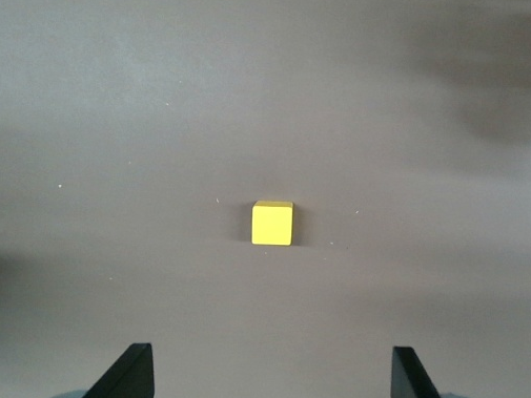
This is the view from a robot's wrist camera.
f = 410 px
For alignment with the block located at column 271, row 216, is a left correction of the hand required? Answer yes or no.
yes
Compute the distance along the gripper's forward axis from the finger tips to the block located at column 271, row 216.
34.3 cm
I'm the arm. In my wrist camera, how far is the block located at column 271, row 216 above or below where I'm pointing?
up by 1.0 cm
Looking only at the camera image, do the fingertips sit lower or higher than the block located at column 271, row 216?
lower
